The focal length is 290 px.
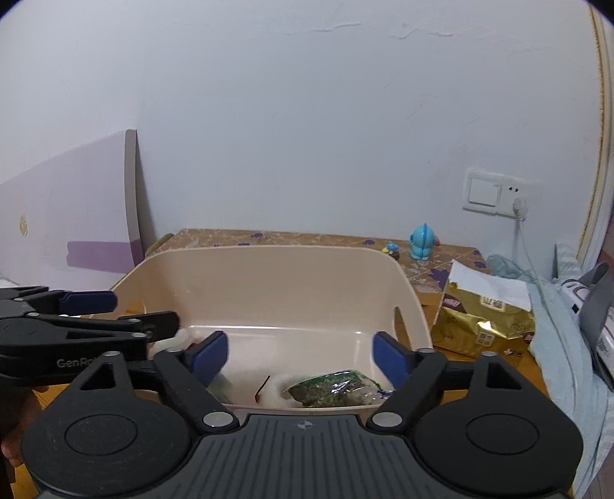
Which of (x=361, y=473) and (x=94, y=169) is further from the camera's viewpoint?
(x=94, y=169)

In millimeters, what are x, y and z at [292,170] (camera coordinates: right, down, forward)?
(-27, -210, 577)

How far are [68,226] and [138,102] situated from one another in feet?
1.513

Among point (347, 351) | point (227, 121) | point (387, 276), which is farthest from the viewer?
point (227, 121)

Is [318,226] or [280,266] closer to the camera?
[280,266]

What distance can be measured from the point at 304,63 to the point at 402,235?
419mm

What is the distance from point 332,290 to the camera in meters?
0.340

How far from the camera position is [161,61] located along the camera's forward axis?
0.481 m

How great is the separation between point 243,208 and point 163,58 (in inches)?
17.32

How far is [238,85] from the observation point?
19.63 inches

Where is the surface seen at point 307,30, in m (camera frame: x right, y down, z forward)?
(0.002, -0.471, 0.416)

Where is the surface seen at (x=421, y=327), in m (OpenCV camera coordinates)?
(0.089, 0.045, 0.207)

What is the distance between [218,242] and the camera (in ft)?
2.041

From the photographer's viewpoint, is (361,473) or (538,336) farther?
(538,336)

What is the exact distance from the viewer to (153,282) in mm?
321

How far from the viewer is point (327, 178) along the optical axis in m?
0.573

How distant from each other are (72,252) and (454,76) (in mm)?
1135

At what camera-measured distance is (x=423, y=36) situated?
0.377m

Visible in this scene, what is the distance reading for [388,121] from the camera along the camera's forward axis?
48.8 centimetres

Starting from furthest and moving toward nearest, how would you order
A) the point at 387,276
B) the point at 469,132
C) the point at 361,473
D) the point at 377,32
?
the point at 469,132, the point at 377,32, the point at 387,276, the point at 361,473

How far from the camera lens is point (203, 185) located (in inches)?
24.92

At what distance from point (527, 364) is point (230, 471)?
404 mm

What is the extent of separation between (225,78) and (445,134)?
470 millimetres
